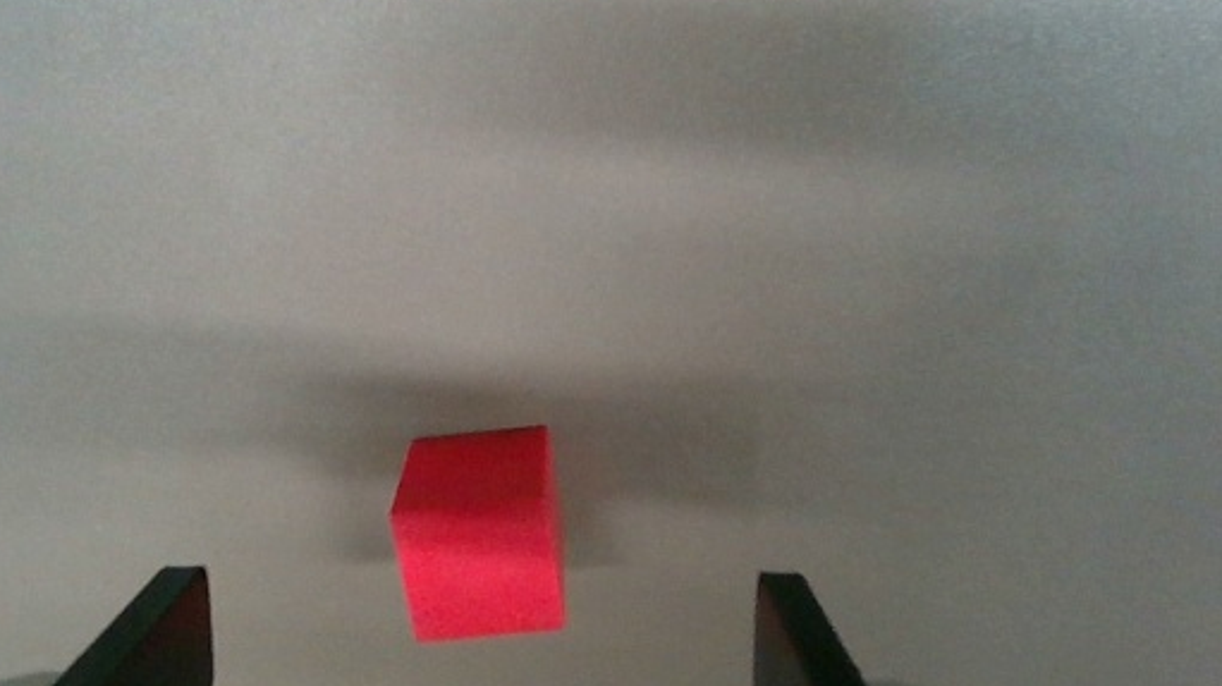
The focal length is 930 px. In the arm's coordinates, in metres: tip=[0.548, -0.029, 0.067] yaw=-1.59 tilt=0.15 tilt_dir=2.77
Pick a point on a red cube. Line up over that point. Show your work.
Red cube: pixel (474, 507)
Where the gripper would land: (499, 555)
Offset right in the image ≈ -0.005 m
Offset up in the image ≈ 0.010 m
Image right, in the arm's axes = (cos(yaw), sin(yaw)) = (cos(-1.59), sin(-1.59)) = (-0.019, -1.000)
Image up, in the arm's axes = (-sin(yaw), cos(yaw)) = (1.000, -0.019)
Move = offset right × image right + offset up × image up = -0.005 × (-0.019, -1.000) + 0.010 × (1.000, -0.019) = (0.010, 0.005) m
New position = tip + move = (0.548, -0.029) + (0.010, 0.005) = (0.558, -0.024) m
Distance to move = √(0.010² + 0.005²) = 0.011 m
Already lined up (within 0.02 m)? 0.011 < 0.02, so yes
